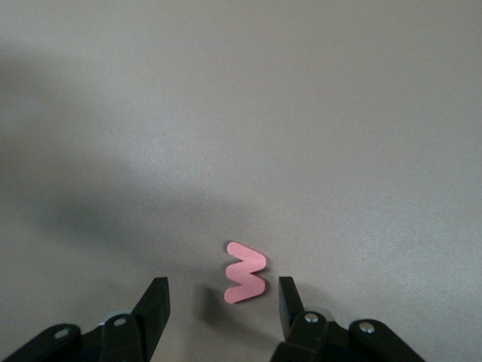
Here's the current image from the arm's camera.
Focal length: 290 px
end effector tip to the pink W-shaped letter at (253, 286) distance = 2.3 cm
